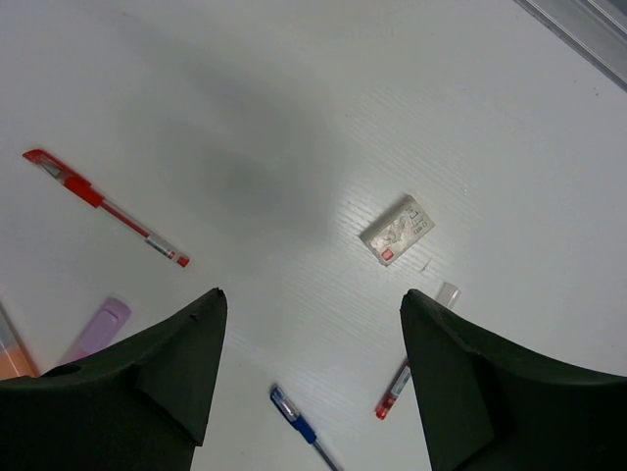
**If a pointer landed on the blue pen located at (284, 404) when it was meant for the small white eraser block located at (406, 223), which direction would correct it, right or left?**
Right

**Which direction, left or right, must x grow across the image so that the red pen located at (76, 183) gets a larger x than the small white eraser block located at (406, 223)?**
Left

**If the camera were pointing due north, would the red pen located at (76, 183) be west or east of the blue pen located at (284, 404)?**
West

